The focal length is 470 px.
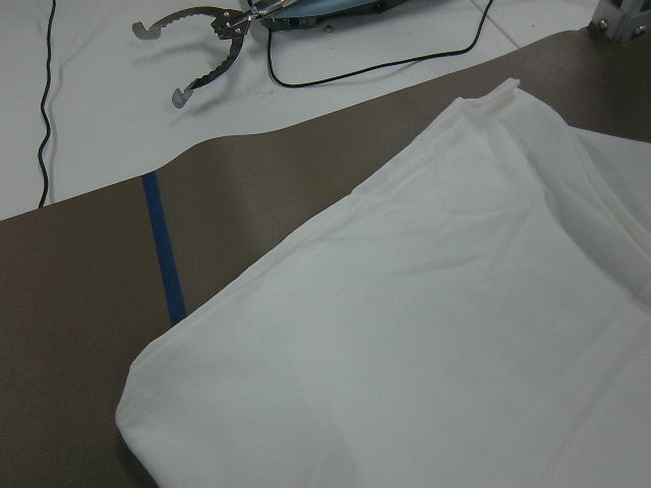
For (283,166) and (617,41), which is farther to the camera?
(617,41)

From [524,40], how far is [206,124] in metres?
0.38

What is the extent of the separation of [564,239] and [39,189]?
491 mm

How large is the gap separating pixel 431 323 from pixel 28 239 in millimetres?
272

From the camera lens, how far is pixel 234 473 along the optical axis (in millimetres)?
232

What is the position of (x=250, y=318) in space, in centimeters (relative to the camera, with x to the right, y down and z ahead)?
(-4.4, 4.2, 27.5)

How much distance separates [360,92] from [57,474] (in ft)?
1.47

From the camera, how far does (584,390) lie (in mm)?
236

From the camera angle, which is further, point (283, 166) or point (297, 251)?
point (283, 166)

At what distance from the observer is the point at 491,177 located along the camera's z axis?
314 millimetres

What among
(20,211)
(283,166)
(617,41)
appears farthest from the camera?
(20,211)

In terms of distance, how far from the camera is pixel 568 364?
9.59 inches

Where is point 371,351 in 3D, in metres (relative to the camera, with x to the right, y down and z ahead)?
(0.025, 0.057, 0.258)

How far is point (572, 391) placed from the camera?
0.24 m

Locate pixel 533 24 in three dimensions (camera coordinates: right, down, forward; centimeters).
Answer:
(24.8, -26.5, 56.3)

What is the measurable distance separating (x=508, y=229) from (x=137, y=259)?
23.5 centimetres

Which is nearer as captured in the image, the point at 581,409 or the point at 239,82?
the point at 581,409

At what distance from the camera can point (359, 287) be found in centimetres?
28.0

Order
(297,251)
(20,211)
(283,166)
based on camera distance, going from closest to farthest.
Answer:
(297,251) < (283,166) < (20,211)

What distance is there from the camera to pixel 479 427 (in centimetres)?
23.2

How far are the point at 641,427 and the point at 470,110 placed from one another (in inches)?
8.76

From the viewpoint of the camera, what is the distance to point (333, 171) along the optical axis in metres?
0.33

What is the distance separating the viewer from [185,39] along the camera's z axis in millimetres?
605
